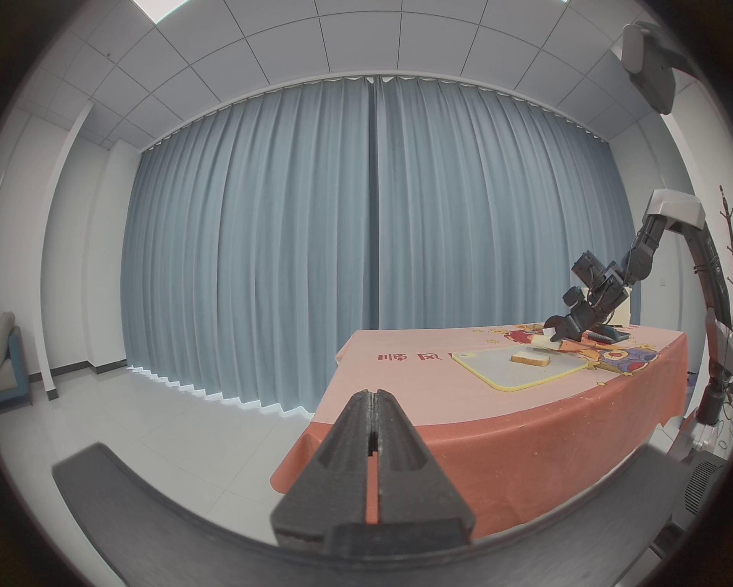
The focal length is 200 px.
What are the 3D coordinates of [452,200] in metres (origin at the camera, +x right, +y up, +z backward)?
(0.596, 0.630, -1.221)

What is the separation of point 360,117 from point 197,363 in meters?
2.429

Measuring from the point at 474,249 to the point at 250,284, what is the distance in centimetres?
156.9

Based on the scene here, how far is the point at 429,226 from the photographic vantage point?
123.4 cm

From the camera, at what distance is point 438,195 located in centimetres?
120.7

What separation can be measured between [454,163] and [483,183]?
261 millimetres

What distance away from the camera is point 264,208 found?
1291 millimetres

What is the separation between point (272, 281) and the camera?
129.8 centimetres

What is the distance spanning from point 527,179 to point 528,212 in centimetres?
29.2

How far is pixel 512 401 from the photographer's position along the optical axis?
210 millimetres

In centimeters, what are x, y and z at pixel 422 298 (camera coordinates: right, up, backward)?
(36.2, -3.7, -124.8)

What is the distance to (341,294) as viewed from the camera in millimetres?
1248

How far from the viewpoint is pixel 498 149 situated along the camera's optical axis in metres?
1.184

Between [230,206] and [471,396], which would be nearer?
[471,396]

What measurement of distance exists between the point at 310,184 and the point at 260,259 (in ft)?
2.071

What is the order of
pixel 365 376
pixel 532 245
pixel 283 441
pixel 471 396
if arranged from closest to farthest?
pixel 471 396, pixel 365 376, pixel 283 441, pixel 532 245

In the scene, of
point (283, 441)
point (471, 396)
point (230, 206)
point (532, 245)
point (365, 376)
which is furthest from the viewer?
point (230, 206)

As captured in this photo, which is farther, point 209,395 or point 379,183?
point 209,395

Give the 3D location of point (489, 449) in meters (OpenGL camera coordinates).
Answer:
(0.132, -0.166, -0.155)

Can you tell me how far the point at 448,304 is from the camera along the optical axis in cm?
122.6

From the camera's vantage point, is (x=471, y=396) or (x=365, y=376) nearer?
(x=471, y=396)

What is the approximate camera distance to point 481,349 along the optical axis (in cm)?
45.3

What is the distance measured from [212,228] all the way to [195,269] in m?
0.364
